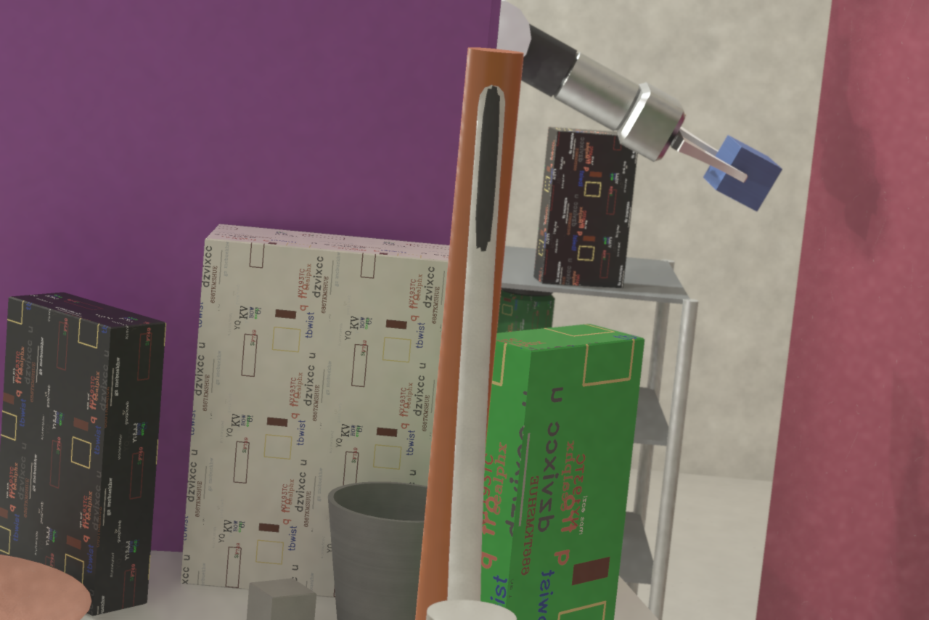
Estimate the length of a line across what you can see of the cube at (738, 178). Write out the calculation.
True span ≈ 4.5 cm
Edge pixels: (728, 196), (756, 150)
Apparent span = √((756 − 728)² + (196 − 150)²) = 54 px
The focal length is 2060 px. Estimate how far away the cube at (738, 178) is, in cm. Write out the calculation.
Depth = focal length × true span / apparent span = 2060 × 4.5 / 54 = 171.7 cm
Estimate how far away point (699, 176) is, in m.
4.633
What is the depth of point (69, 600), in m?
1.091
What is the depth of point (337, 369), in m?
1.165
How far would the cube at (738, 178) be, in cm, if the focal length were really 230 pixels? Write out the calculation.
Depth = focal length × true span / apparent span = 230 × 4.5 / 54 = 19.2 cm
